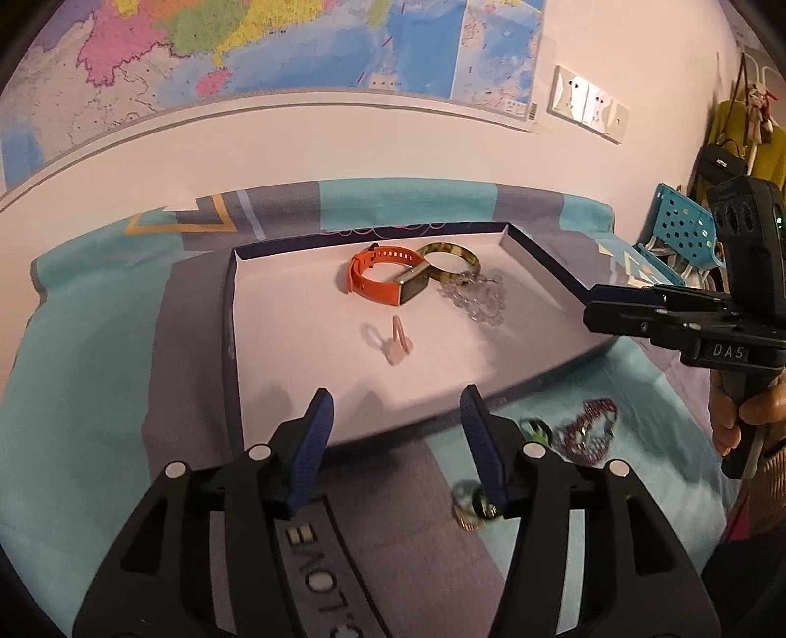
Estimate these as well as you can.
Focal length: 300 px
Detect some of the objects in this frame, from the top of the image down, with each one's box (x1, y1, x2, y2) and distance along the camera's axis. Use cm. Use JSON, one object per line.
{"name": "white wall switch", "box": [549, 66, 590, 123], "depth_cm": 33.3}
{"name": "white wall switch", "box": [603, 99, 630, 143], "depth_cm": 37.7}
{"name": "gold bracelet", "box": [416, 242, 481, 283], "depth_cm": 26.9}
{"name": "orange smart watch", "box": [346, 243, 430, 306], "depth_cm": 22.9}

